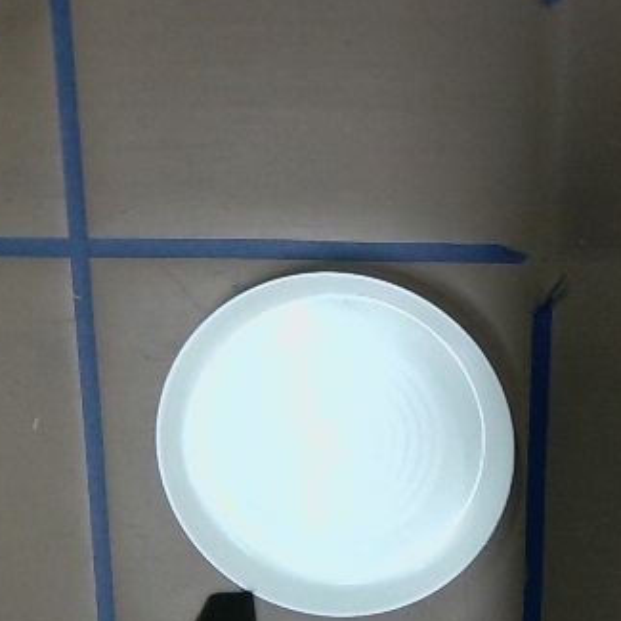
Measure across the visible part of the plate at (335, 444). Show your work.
Actual size ≈ 18.7 cm
Edge pixels: (173, 363), (496, 525)
Size in the image = √((496 - 173)² + (525 - 363)²) = 361 px
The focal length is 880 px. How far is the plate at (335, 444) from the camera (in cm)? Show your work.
Distance = focal length × actual size / size in the image = 880 × 18.7 / 361 = 45.6 cm
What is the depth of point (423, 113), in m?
0.434
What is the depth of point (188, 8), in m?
0.428
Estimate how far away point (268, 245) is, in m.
0.450
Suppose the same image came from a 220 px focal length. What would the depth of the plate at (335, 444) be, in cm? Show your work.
Distance = focal length × actual size / size in the image = 220 × 18.7 / 361 = 11.4 cm
